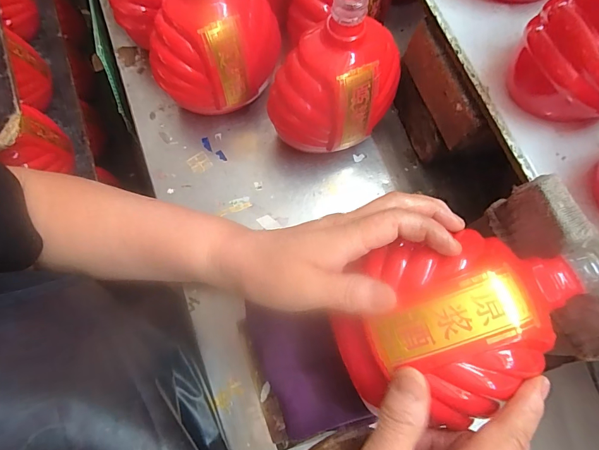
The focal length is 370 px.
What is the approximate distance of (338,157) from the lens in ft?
1.35

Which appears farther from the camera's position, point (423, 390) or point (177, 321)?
point (177, 321)

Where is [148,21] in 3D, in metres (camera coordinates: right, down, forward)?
(-0.159, -0.213, 0.378)

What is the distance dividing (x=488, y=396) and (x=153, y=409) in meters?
0.20

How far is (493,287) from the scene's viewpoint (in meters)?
0.22

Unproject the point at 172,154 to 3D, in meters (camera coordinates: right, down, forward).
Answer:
(-0.142, -0.079, 0.403)

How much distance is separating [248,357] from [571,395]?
29.1 centimetres

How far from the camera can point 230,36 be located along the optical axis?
0.33 m

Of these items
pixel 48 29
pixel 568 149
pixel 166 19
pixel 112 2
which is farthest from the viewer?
pixel 48 29

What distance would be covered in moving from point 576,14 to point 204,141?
0.33m

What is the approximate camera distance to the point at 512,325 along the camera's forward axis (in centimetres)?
21.0

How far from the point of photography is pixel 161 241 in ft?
0.87

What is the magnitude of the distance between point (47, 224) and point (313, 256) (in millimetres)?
212

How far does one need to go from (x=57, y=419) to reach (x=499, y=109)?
356 mm

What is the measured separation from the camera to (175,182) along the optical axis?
39.2 centimetres

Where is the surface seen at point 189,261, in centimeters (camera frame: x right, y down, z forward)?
(-7.9, 2.6, 25.9)

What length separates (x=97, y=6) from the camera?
0.45 m

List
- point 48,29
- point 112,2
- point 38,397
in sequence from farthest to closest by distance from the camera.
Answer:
point 48,29, point 112,2, point 38,397

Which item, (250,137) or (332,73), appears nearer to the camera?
(332,73)

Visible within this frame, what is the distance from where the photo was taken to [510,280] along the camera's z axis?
21.7cm

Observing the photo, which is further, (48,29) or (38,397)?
(48,29)

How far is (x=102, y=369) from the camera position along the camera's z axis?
0.693 ft

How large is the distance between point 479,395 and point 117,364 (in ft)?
0.71
